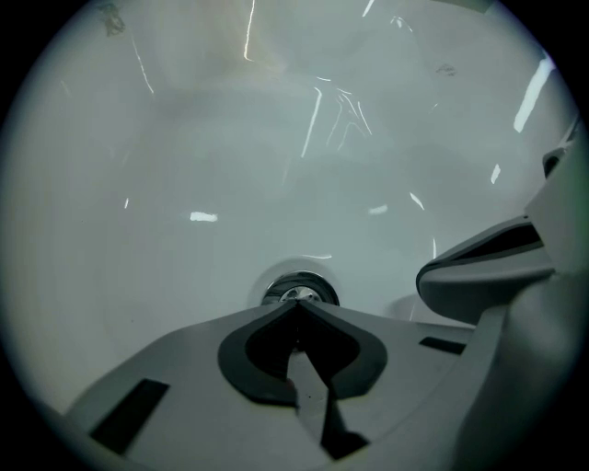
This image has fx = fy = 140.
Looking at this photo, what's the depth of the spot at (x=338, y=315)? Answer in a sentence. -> The picture puts the spot at (x=338, y=315) at a depth of 7.6 centimeters.
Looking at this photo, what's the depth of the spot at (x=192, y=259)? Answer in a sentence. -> The picture puts the spot at (x=192, y=259) at a depth of 9.6 centimeters.
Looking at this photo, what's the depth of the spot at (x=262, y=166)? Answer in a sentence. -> The picture puts the spot at (x=262, y=166) at a depth of 13.4 centimeters.
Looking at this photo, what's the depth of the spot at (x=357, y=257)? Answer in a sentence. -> The picture puts the spot at (x=357, y=257) at a depth of 12.8 centimeters.
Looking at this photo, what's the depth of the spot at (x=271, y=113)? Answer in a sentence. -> The picture puts the spot at (x=271, y=113) at a depth of 17.1 centimeters.
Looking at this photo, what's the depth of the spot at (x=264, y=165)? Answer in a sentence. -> The picture puts the spot at (x=264, y=165) at a depth of 13.5 centimeters.
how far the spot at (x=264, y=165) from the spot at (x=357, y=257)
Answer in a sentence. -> The direct distance between the spot at (x=264, y=165) and the spot at (x=357, y=257) works out to 13.3 centimeters.
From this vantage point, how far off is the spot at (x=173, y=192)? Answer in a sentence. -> The camera sees the spot at (x=173, y=192) at a depth of 10.1 centimeters.
